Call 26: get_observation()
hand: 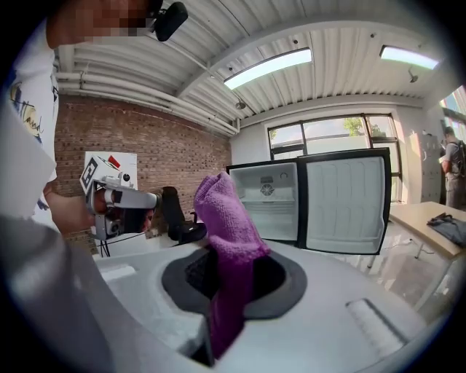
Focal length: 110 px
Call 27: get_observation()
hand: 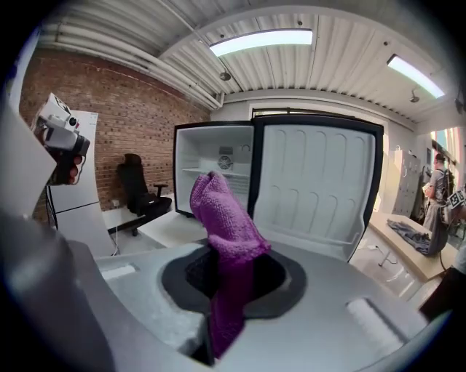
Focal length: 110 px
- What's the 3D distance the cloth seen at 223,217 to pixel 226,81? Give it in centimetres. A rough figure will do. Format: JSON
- {"result_cm": 290}
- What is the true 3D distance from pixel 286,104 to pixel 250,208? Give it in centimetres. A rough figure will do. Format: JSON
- {"result_cm": 283}
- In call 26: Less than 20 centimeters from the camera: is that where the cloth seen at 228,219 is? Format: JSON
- {"result": true}
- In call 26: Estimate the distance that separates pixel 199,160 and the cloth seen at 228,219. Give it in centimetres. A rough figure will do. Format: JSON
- {"result_cm": 240}
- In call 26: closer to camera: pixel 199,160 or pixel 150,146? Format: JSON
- {"result": "pixel 150,146"}
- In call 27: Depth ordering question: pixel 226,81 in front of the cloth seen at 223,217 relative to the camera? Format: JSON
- {"result": false}
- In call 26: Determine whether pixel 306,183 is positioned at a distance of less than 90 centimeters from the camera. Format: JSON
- {"result": true}
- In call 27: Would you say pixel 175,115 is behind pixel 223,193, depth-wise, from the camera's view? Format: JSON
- {"result": true}
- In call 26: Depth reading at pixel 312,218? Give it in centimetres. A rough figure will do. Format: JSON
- {"result_cm": 42}
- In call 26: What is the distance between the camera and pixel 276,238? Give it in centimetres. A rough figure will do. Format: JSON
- {"result_cm": 57}
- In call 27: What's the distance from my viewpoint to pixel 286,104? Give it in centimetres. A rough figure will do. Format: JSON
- {"result_cm": 210}
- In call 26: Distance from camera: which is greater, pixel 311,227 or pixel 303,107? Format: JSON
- {"result": "pixel 303,107"}
